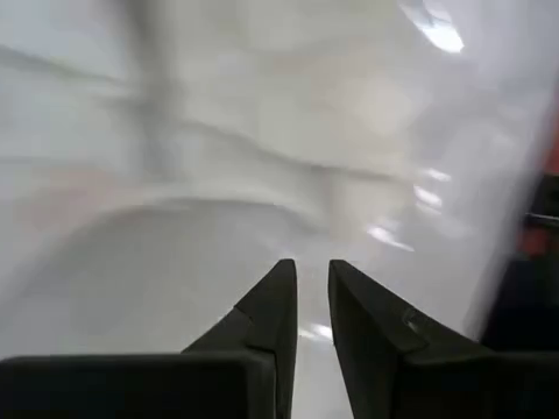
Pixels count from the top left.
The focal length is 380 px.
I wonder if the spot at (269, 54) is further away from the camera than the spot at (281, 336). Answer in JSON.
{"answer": true}
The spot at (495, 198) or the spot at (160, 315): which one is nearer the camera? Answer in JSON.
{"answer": "spot at (160, 315)"}
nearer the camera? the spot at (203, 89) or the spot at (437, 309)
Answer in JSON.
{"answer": "spot at (203, 89)"}
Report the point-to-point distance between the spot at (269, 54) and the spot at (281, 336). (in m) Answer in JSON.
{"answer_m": 0.139}
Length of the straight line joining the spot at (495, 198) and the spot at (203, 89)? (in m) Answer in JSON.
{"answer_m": 0.258}
